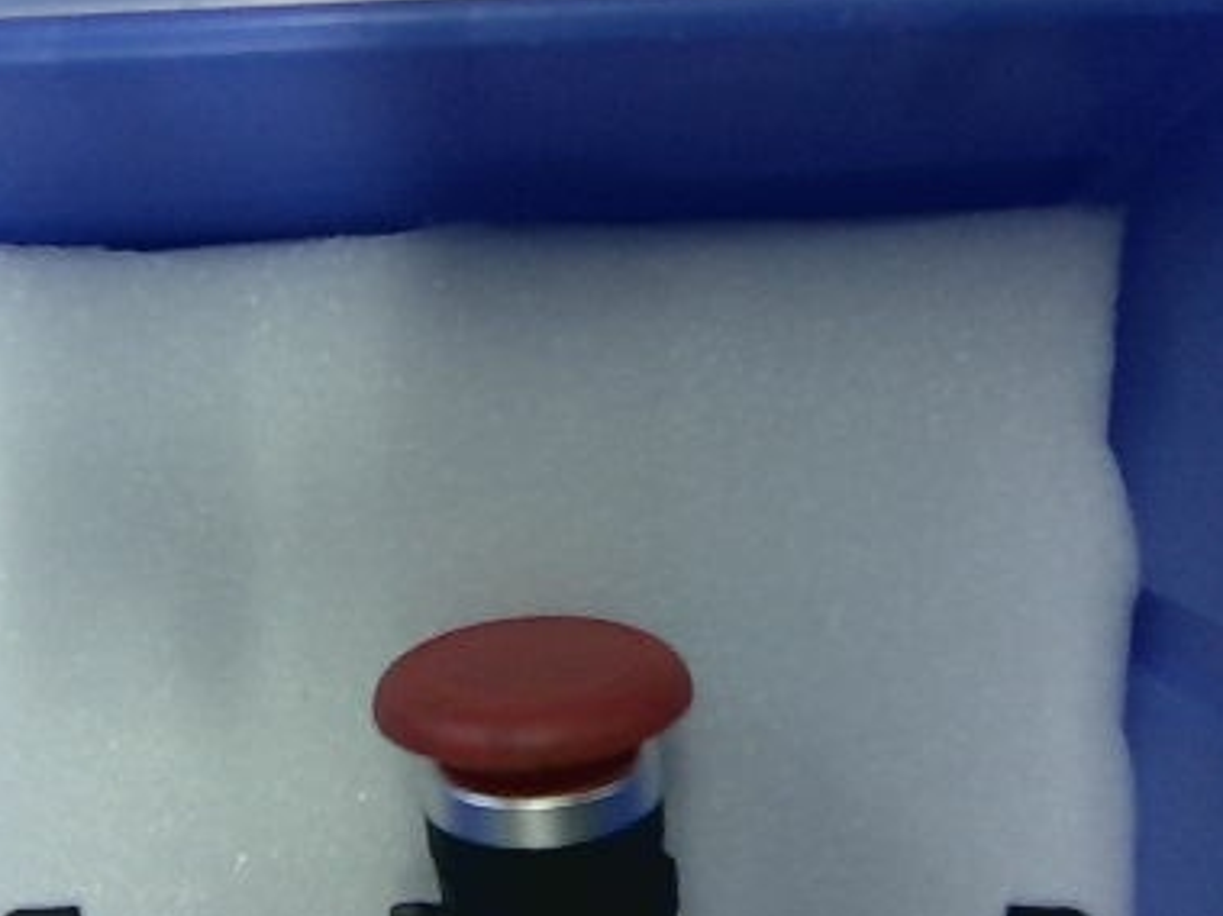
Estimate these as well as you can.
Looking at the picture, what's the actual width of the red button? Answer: 1.4 in
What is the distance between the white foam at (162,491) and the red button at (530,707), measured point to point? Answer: 2.4 in
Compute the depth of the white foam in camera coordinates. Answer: 7.9 in
